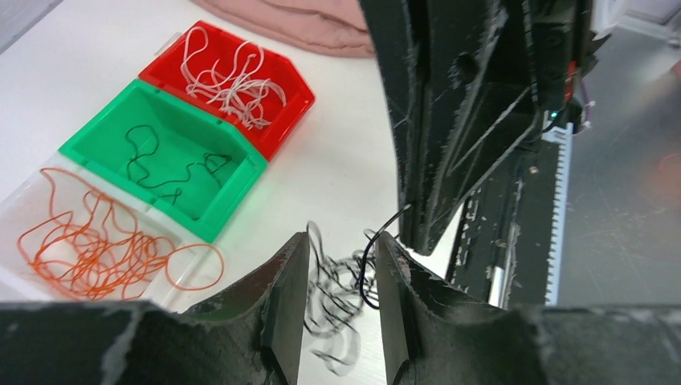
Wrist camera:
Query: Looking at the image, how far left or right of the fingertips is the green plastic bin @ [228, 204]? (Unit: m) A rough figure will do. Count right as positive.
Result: -0.13
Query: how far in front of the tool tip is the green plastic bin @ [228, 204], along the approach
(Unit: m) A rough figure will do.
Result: 0.16
